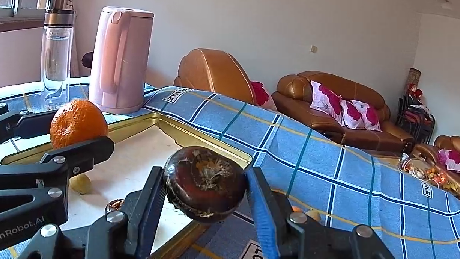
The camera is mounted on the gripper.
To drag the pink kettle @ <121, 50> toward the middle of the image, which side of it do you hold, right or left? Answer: Right
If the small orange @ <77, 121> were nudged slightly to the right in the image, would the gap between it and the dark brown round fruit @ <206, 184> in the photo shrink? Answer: Yes
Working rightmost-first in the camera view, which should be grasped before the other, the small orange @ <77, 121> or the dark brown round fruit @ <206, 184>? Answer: The dark brown round fruit
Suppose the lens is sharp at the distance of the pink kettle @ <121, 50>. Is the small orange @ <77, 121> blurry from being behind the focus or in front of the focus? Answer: In front of the focus
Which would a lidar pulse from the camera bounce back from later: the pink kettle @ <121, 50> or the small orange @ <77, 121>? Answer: The pink kettle
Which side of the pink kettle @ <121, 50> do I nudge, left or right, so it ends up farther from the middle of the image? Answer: Right
